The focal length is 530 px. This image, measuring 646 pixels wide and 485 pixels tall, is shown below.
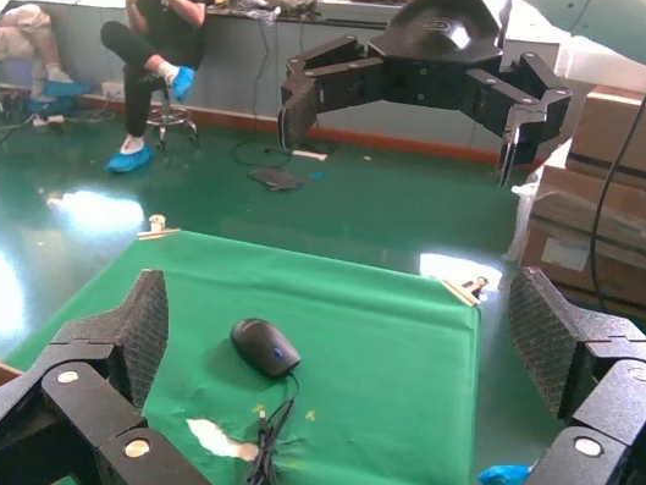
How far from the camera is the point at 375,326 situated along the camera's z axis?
2.516ft

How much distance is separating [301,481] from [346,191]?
229.5 centimetres

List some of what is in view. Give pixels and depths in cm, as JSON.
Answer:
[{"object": "mouse", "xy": [265, 346], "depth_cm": 67.2}]

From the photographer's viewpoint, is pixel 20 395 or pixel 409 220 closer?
pixel 20 395

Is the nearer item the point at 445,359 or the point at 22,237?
the point at 445,359

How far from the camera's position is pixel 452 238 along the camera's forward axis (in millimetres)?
2418

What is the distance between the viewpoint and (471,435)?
613 mm

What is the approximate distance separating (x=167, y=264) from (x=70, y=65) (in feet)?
10.944

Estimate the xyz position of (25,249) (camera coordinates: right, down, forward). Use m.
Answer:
(-1.246, 0.031, 2.173)

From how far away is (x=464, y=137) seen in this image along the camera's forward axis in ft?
10.095

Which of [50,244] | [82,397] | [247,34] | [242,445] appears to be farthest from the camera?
[247,34]

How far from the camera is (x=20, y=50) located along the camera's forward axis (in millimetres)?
3406

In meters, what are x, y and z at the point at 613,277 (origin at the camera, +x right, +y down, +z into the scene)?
(1.037, 0.127, 1.919)

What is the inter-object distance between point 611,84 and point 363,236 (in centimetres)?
110.4

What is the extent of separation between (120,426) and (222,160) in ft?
9.935

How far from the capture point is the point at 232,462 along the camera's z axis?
56.4 centimetres

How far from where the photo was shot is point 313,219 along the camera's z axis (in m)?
2.514

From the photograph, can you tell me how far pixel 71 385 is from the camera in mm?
100
